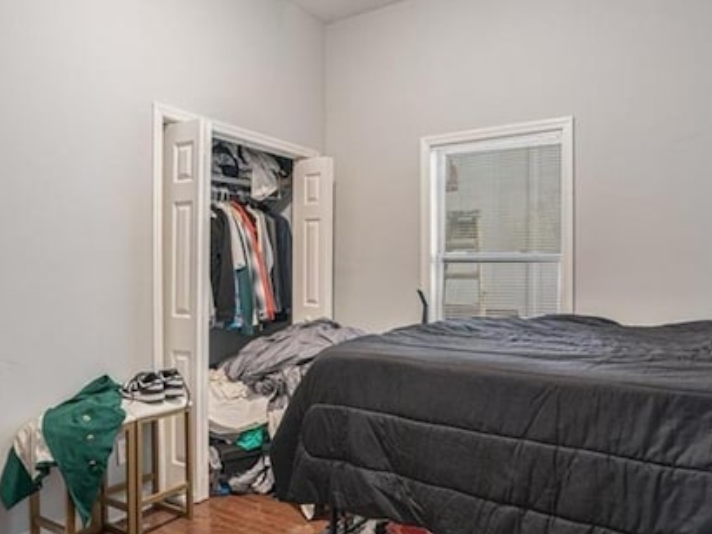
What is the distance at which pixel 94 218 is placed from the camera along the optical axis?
8.43ft

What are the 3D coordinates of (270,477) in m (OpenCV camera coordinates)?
(-0.45, 1.16, 2.90)

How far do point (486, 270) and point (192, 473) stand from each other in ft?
6.73

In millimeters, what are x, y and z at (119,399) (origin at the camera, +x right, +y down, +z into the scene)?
(-1022, 579, 2395)

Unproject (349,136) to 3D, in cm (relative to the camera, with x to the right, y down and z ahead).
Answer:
(-3, -98, 384)

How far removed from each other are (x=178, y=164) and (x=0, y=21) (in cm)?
89

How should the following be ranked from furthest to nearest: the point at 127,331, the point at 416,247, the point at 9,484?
the point at 416,247 → the point at 127,331 → the point at 9,484

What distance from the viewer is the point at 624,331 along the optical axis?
7.19 feet

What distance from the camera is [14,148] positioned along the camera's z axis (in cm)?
229

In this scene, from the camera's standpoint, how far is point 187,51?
295 cm

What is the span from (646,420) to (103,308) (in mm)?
2389

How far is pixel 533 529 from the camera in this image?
4.42ft

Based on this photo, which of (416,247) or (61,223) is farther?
(416,247)

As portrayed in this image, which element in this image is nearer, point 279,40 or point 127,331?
point 127,331

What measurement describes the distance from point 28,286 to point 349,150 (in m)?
2.22

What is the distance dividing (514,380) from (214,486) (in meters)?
2.07

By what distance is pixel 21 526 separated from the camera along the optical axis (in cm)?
233

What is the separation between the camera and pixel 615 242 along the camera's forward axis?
272 centimetres

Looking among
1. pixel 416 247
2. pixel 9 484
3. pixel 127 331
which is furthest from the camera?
pixel 416 247

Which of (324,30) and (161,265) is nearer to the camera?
(161,265)

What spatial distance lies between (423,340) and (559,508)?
0.82 m

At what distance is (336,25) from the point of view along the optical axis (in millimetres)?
3911

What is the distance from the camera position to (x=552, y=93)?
9.62 feet
